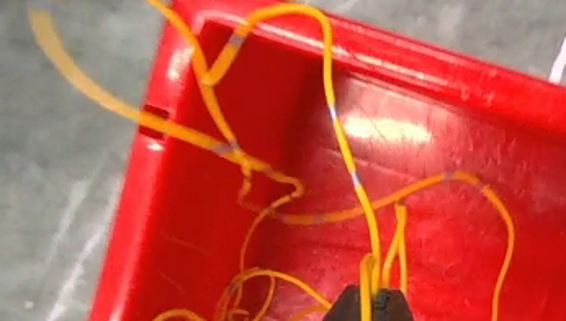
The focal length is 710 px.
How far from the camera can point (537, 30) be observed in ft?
0.705

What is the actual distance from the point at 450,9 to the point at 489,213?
0.216ft

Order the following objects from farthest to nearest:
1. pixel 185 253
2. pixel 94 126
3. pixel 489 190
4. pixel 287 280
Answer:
pixel 94 126 → pixel 287 280 → pixel 489 190 → pixel 185 253

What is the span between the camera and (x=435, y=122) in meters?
0.220

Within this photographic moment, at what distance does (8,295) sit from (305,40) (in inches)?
6.89

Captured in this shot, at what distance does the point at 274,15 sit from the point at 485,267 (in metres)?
0.109

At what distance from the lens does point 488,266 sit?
8.55 inches

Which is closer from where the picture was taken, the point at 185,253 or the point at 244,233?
the point at 185,253

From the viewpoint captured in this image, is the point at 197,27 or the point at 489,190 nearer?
the point at 197,27

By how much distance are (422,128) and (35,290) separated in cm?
15.4

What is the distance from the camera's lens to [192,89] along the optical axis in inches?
6.64

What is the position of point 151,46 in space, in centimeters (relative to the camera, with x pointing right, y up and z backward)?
(-4.3, 3.8, -25.5)

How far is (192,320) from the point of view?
0.672 feet

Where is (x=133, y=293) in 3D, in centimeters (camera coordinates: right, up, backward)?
(-3.4, -3.2, -17.3)

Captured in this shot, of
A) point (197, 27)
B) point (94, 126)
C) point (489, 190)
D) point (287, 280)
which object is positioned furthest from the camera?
point (94, 126)

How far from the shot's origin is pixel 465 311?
220 mm

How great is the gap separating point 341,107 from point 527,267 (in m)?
0.078

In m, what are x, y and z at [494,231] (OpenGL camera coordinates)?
(0.067, -0.022, -0.216)

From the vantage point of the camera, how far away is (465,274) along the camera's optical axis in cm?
22.0

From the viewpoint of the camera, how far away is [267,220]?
0.761 ft

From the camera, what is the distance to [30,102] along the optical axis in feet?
0.888

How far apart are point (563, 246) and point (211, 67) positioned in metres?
0.119

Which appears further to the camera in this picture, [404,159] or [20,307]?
[20,307]
